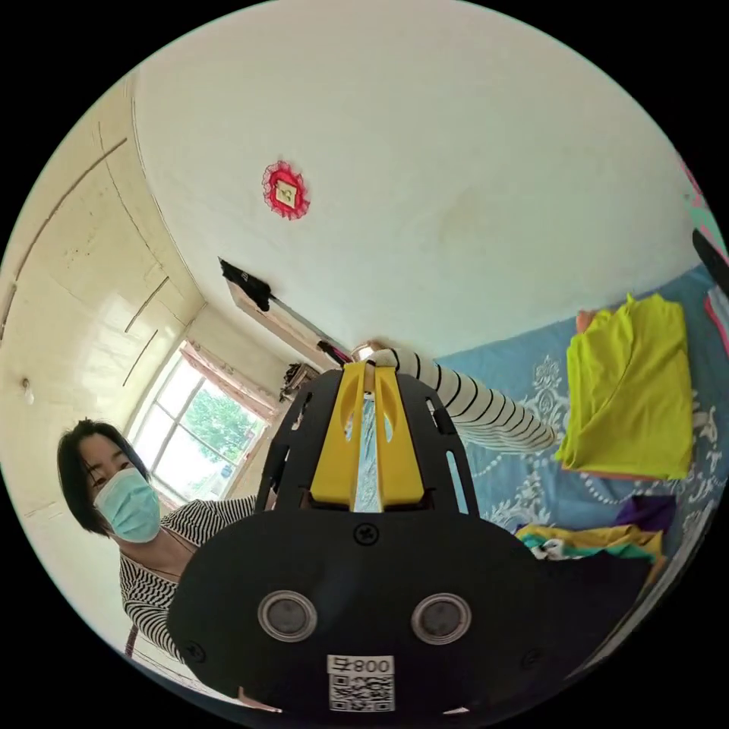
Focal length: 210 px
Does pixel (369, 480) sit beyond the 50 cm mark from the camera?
Yep.
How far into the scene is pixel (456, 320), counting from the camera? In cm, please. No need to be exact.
The depth is 92 cm.
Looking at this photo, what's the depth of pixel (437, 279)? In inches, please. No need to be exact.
Maybe 31 in.
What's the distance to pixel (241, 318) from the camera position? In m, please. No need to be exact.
3.42 m.
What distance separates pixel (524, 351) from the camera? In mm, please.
About 679 mm.
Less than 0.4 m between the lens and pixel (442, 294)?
Nope.
